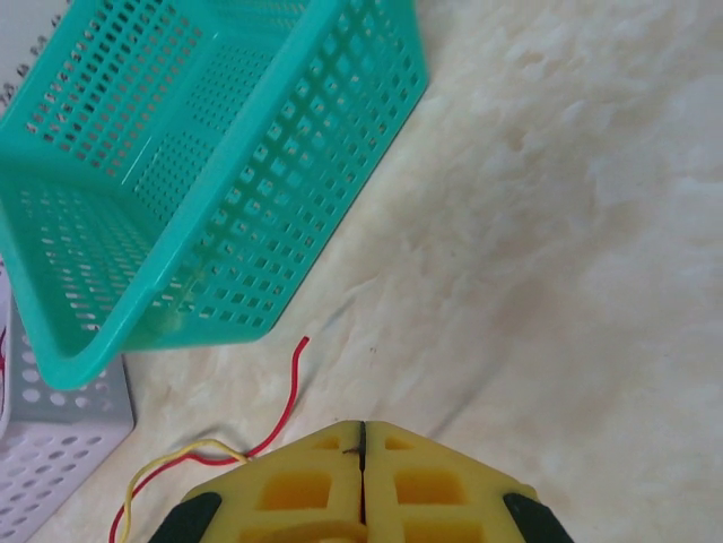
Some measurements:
Which has the lower depth value, the spot at <672, 69> or the spot at <197, 500>? Answer in a sentence. Answer: Of the spot at <672, 69> and the spot at <197, 500>, the lower depth value goes to the spot at <197, 500>.
Which has more distance from the camera: the spot at <44, 399> or the spot at <636, 28>? Answer in a sentence. Answer: Of the pair the spot at <636, 28> and the spot at <44, 399>, the one farther out is the spot at <44, 399>.
Estimate depth: the spot at <157, 501>. Tell me briefly. Answer: The spot at <157, 501> is at a depth of 271mm.
Would the spot at <3, 257> be more than 400mm from the camera in this shot? Answer: No.
